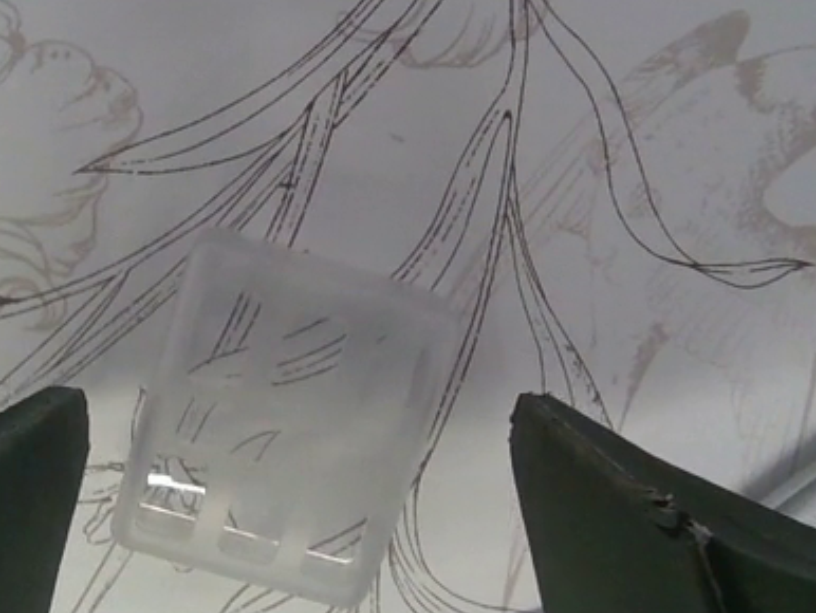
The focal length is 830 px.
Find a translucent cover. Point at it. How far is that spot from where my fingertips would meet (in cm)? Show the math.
Where the fingertips would meet: pixel (279, 412), depth ≈ 14.9 cm
Translucent cover: pixel (292, 396), depth ≈ 16.4 cm
Forward = object depth - fingertip depth = 16.4 - 14.9 = 1.5 cm
Right of the fingertips ≈ 0.2 cm
Down from the fingertips ≈ -0.1 cm
Total distance = √(forward² + right² + down²) = √(1.5² + 0.2² + (-0.1)²) = 1.5 cm
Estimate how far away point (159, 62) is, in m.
0.151
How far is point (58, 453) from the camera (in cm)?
12.9
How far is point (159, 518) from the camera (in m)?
0.168
